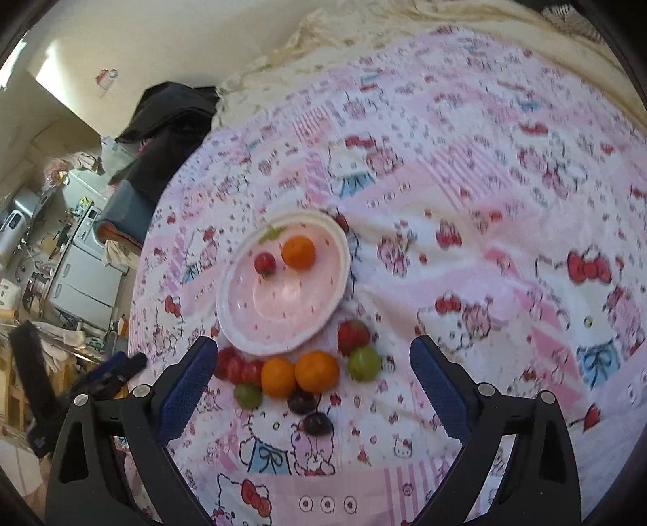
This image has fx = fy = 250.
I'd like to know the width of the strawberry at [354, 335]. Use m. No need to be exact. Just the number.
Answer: 0.03
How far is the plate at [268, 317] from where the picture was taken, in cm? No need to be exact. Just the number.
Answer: 31
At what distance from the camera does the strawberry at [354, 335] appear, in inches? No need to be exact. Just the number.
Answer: 9
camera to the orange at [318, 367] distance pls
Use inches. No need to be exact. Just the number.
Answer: 8
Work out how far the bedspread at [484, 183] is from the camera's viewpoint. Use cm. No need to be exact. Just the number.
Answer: 21
